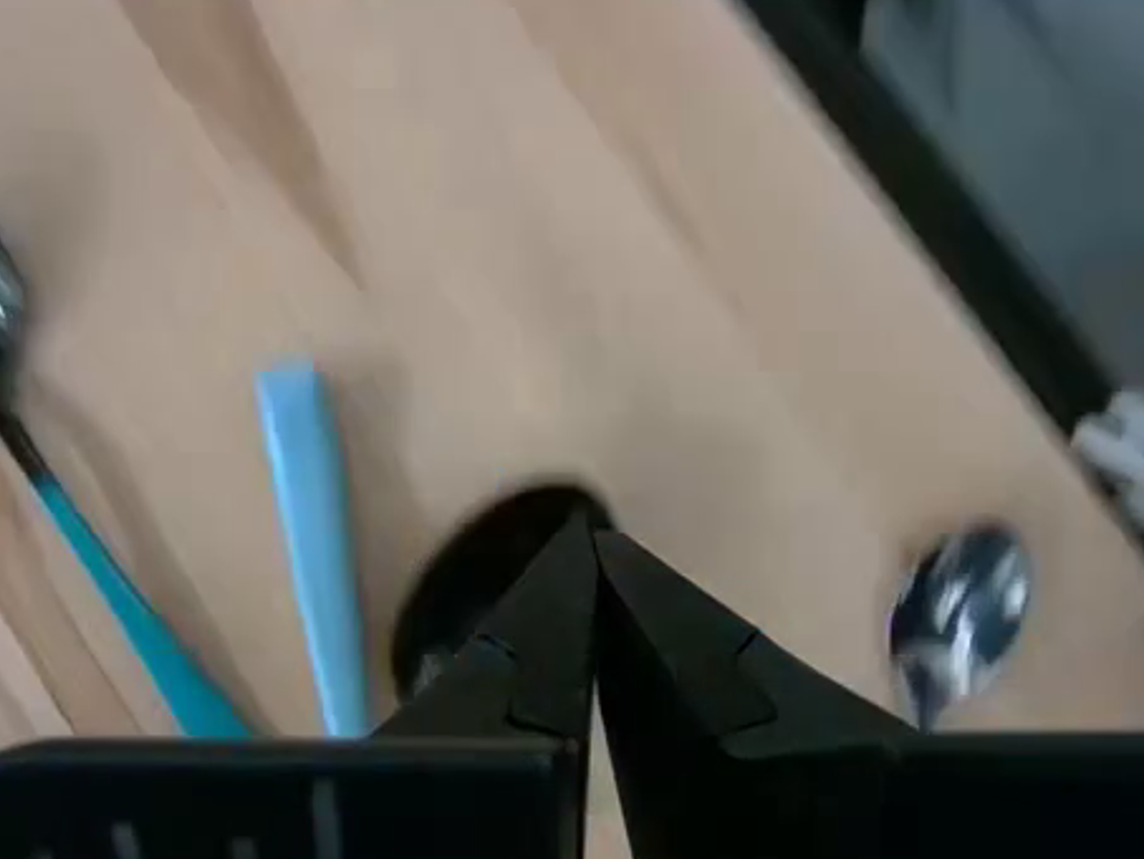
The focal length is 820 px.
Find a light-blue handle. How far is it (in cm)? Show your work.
Pixel: (294, 400)
Edge pixels: (288, 556), (350, 544)
Span in the image = sqrt((350 - 288)^2 + (556 - 544)^2) = 63 px
Physical span ≈ 1.4 cm
Distance from the camera = focal length * physical span / span in the image = 820 * 1.4 / 63 = 18.2 cm
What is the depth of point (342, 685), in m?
0.180
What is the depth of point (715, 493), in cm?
19.7
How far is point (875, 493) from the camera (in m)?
0.201
